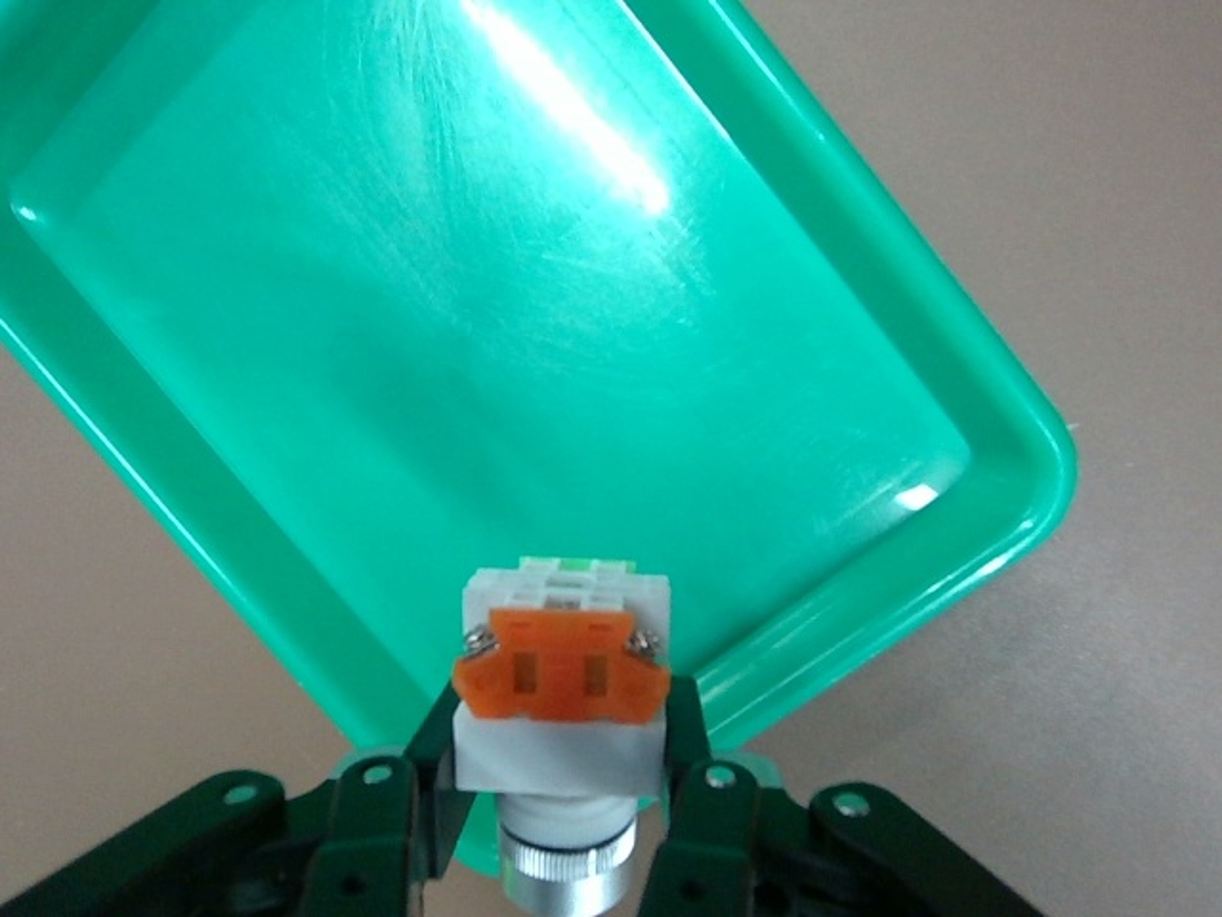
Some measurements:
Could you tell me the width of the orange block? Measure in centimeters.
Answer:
1.8cm.
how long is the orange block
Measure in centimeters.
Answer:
3.5cm.
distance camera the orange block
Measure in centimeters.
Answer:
12.4cm.
